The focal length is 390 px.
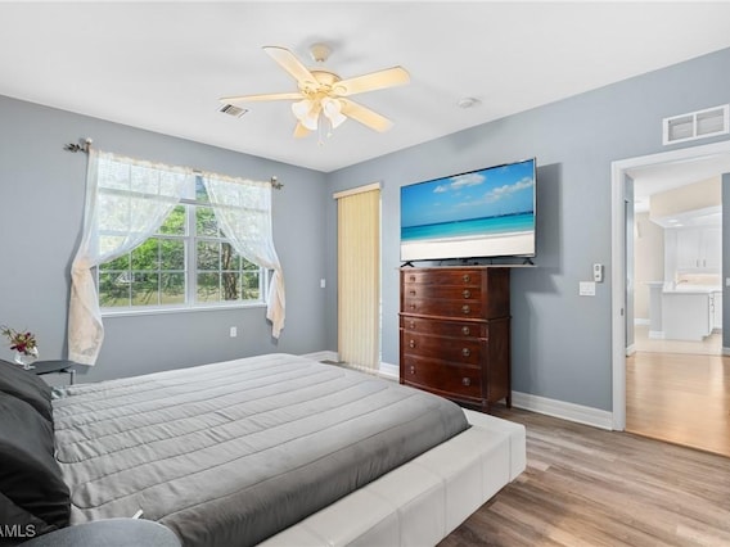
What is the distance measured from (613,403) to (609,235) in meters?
1.33

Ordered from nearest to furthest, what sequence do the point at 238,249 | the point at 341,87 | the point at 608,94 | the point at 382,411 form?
the point at 382,411
the point at 341,87
the point at 608,94
the point at 238,249

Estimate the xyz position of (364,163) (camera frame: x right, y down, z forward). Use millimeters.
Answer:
(-13, -1449, 5082)

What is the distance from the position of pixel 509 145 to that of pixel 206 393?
3.33 metres

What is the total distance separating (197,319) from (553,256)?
3707 millimetres

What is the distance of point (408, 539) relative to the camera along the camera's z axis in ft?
4.67

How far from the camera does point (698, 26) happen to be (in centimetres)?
237

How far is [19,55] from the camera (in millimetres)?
2576

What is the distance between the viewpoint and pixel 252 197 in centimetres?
475

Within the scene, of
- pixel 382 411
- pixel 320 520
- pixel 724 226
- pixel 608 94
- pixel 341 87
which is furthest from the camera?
pixel 724 226

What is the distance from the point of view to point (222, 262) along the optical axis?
4.62m

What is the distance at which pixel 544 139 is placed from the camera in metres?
3.48

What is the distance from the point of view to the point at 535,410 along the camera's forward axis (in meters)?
3.49

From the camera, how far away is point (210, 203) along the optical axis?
4426mm

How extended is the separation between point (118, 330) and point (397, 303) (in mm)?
2962

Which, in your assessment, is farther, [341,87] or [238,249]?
[238,249]

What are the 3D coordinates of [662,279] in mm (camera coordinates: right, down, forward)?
(6366, 123, 8371)

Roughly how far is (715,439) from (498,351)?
5.18 feet

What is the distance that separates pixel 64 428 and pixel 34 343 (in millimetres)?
1632

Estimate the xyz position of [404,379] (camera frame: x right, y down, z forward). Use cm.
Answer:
(39, 108, 392)

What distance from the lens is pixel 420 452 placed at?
1.78 meters

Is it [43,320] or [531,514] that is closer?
[531,514]

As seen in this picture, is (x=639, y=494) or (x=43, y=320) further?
(x=43, y=320)
